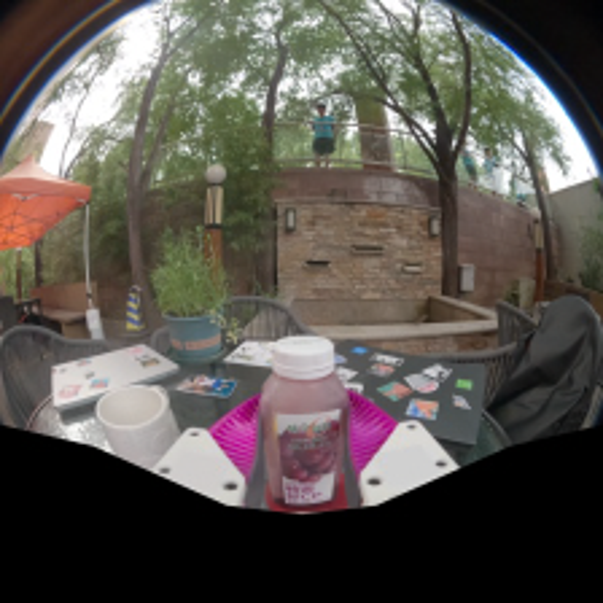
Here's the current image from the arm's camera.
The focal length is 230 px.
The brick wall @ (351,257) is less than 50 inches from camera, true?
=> no
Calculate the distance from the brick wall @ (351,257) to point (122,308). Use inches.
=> 130.1 inches or so.
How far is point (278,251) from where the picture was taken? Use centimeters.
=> It's about 307.5 centimeters away.
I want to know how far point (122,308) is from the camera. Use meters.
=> Roughly 2.571 meters.
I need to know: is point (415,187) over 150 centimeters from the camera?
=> yes
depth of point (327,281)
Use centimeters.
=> Somewhere near 315.6 centimeters.
